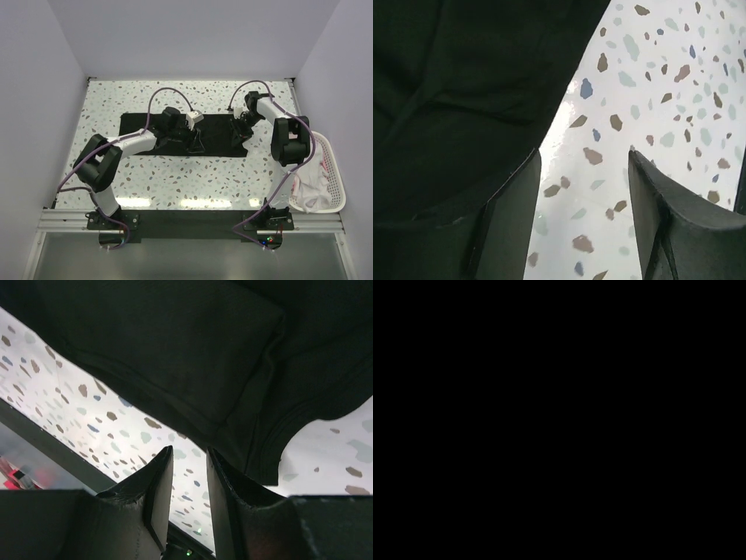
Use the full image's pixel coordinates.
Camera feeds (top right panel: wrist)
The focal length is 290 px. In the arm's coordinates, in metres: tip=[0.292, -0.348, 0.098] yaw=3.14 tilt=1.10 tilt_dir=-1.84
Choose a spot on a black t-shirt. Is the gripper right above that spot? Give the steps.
Black t-shirt: pixel (454, 61)
Going straight down, the gripper lands at: (534, 158)
Gap right in the image ~ -0.063 m
Gap up in the image ~ 0.068 m
Image right, in the arm's axes = (cos(yaw), sin(yaw)) = (cos(3.14), sin(3.14)) = (-1.000, 0.002)
Image up, in the arm's axes = (-sin(yaw), cos(yaw)) = (-0.002, -1.000)
Move = gap right * image right + gap up * image up = -0.063 * (-1.000, 0.002) + 0.068 * (-0.002, -1.000) = (0.063, -0.068) m
New position = tip + move = (0.292, -0.348) + (0.063, -0.068) = (0.355, -0.416) m
Length of the move = sqrt(0.063**2 + (-0.068)**2) = 0.093 m
Lined up (within 0.02 m)? 0.093 >= 0.02, so no
